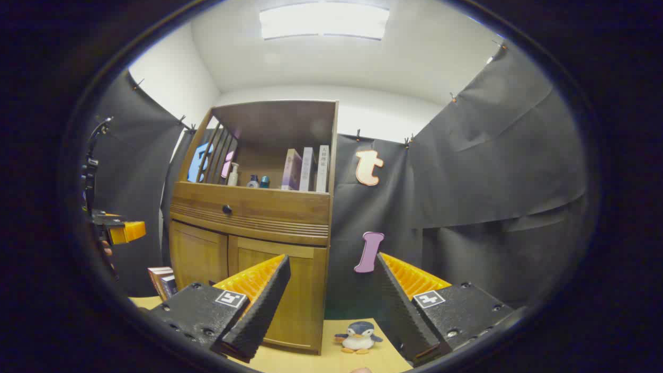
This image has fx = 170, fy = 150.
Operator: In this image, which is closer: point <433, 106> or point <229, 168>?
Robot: point <229, 168>
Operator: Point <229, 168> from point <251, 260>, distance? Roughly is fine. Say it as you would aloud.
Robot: twenty-five inches
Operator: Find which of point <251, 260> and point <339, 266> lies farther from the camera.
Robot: point <339, 266>
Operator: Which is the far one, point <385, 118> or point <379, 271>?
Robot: point <385, 118>
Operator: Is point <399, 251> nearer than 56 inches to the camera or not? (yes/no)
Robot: yes
